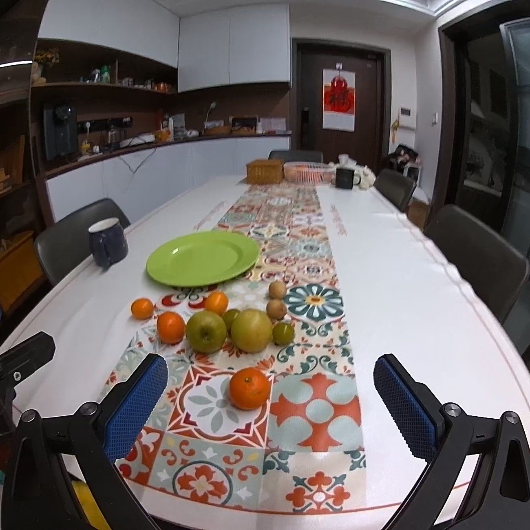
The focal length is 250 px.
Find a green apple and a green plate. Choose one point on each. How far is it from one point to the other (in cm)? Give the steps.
Green apple: at (206, 330), depth: about 27.0 cm
Green plate: at (202, 258), depth: about 48.2 cm
Gap in the image plane: about 11.8 cm
Depth gap = 48.2 - 27.0 = 21.2 cm
Total distance = sqrt(gap in the image plane^2 + depth gap^2) = sqrt(11.8^2 + 21.2^2) = 24.3 cm
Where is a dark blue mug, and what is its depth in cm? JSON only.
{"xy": [108, 242], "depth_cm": 45.2}
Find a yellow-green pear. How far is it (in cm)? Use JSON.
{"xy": [252, 330], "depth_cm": 27.3}
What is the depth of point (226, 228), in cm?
62.5
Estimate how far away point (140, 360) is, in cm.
27.3
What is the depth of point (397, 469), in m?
0.159
